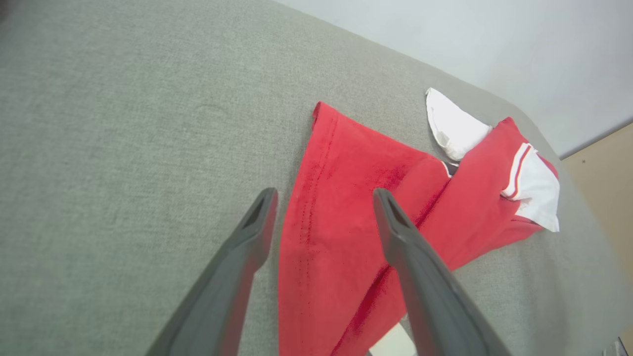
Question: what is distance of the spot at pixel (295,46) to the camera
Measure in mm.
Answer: 268 mm

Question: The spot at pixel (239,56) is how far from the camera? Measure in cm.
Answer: 22.2 cm

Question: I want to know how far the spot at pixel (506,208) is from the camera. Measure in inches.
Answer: 9.2 in

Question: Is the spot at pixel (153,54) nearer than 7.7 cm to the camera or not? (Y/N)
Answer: N

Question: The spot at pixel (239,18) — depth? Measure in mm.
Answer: 257 mm

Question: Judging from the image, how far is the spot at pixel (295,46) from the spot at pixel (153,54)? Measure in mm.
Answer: 145 mm

